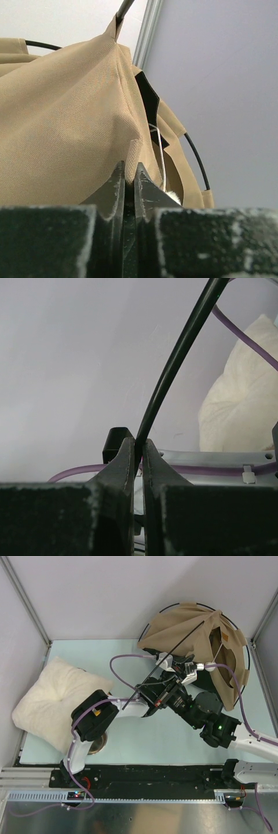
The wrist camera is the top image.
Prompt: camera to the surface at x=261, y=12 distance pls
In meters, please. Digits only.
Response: 0.463

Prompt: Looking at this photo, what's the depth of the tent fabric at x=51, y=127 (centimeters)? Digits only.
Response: 16.7

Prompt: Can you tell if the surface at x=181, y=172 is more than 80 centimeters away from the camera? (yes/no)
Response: No

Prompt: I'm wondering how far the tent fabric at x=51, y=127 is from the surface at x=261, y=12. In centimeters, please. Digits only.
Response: 49.7

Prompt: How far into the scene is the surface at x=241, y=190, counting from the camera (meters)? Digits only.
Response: 0.537

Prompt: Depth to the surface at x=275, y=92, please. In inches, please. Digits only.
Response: 18.5

